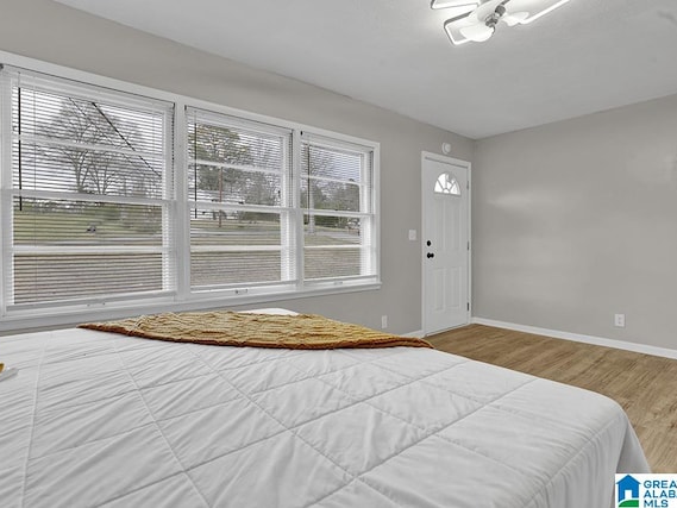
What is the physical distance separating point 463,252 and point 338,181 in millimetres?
2267

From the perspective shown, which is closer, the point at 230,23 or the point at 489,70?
the point at 230,23

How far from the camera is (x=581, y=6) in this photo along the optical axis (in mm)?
2214

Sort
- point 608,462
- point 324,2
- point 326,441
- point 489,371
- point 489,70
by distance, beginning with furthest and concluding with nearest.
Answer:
1. point 489,70
2. point 324,2
3. point 489,371
4. point 608,462
5. point 326,441

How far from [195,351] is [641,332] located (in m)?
4.30

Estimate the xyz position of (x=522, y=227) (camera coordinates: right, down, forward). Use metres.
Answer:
(2.25, -0.32, 4.62)

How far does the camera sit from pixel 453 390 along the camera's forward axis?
3.41 feet

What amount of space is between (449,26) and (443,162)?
2295 millimetres

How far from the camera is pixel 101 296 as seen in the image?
226cm

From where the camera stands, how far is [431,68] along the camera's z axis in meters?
2.97

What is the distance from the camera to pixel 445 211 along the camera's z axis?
4650mm

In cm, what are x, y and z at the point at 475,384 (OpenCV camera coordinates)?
(39, 38, 108)

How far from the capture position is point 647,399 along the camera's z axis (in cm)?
268

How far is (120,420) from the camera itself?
85 centimetres

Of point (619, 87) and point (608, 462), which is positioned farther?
point (619, 87)

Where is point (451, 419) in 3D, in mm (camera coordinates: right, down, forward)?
(263, 387, 876)

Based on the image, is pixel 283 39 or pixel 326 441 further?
pixel 283 39

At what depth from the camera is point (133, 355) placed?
4.40ft

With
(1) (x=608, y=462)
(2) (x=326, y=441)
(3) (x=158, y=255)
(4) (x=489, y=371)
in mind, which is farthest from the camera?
(3) (x=158, y=255)

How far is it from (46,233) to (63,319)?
0.51 meters

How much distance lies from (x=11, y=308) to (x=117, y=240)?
2.13 ft

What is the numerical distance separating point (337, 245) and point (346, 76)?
1.48 m

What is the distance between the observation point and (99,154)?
2.26 meters
